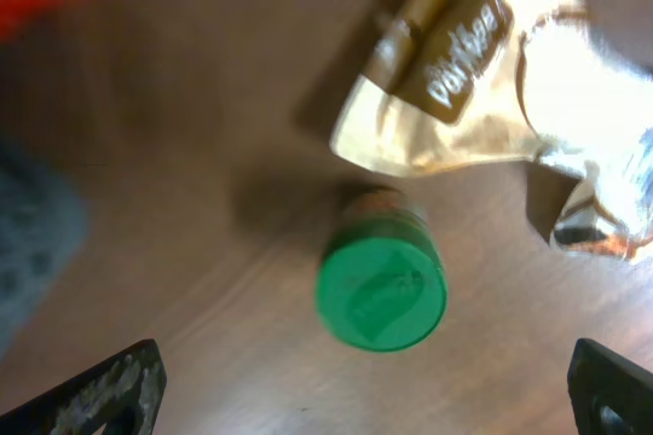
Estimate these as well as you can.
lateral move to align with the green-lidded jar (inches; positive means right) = +0.2
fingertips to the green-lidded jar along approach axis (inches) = 3.4
